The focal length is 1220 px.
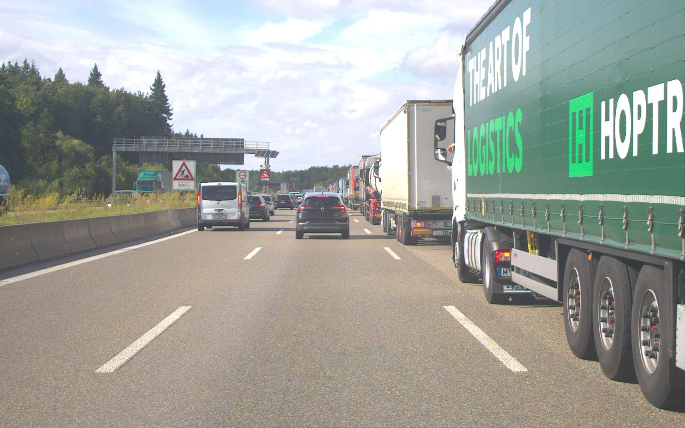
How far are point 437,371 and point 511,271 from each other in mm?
5902

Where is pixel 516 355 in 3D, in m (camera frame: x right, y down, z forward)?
(1.68, 1.38, 11.65)

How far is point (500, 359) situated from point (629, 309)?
2.39 meters

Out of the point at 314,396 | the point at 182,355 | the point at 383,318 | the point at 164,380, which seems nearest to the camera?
the point at 314,396

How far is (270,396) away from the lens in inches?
362

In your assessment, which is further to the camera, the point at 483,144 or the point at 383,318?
the point at 483,144

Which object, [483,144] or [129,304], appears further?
[483,144]

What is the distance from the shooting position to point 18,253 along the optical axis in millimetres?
25955

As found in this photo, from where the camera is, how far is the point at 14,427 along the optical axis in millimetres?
8029

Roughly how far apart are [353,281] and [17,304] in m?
6.34

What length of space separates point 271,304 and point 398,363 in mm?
6032

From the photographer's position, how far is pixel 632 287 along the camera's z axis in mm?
9354

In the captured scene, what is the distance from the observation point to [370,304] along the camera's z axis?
17062mm

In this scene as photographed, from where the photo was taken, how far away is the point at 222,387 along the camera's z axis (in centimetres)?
973

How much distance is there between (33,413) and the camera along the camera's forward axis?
8.50 m

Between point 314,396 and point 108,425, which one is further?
point 314,396

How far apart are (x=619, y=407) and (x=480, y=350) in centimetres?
328

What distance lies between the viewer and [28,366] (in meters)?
10.8

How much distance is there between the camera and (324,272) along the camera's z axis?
23.6 m

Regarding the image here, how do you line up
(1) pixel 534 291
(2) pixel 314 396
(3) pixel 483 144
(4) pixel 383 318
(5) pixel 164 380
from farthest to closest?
(3) pixel 483 144, (1) pixel 534 291, (4) pixel 383 318, (5) pixel 164 380, (2) pixel 314 396

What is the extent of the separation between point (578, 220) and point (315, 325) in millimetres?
4359

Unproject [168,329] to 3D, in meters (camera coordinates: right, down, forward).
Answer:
(-1.93, 1.35, 13.80)

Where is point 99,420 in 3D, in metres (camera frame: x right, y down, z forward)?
(-1.64, 1.43, 8.32)
